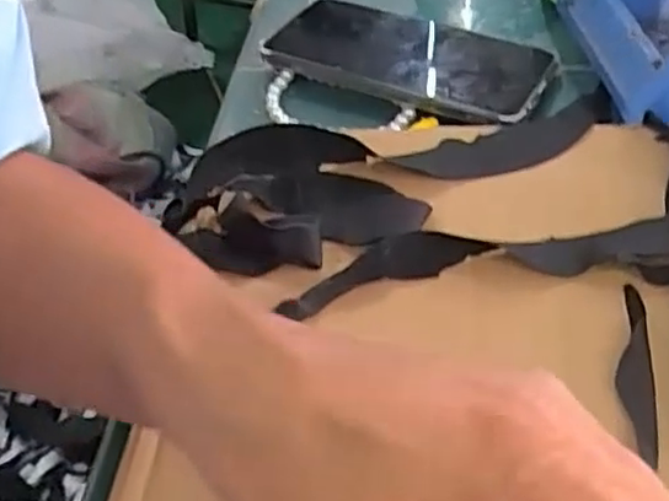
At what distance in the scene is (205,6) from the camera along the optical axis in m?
1.824

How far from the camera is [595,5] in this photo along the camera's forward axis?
426 millimetres

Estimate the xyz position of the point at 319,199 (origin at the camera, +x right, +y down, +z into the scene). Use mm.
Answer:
(-7, -25, 387)

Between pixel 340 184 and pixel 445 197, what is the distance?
54 millimetres

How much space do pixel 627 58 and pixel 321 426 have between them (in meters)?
0.303

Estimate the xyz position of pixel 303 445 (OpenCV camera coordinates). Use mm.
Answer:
(-6, 39, 169)

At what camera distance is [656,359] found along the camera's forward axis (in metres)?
0.299

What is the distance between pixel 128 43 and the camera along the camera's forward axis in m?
1.633

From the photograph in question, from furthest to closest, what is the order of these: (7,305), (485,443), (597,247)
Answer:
(597,247) > (7,305) > (485,443)

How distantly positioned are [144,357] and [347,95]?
285 millimetres

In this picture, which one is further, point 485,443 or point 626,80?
point 626,80

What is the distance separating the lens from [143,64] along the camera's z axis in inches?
64.18

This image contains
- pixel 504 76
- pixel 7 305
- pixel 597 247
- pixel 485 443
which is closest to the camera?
pixel 485 443

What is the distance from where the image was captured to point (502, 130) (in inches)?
15.88

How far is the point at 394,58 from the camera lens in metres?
0.453

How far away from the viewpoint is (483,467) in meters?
0.159

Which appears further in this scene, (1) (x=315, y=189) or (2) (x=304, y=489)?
(1) (x=315, y=189)

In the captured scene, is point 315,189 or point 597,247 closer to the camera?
point 597,247

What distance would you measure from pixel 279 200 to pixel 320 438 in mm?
235

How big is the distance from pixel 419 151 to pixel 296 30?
135 millimetres

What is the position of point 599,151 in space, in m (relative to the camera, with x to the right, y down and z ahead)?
(0.132, -0.049, 0.384)

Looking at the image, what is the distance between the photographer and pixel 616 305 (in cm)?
33.3
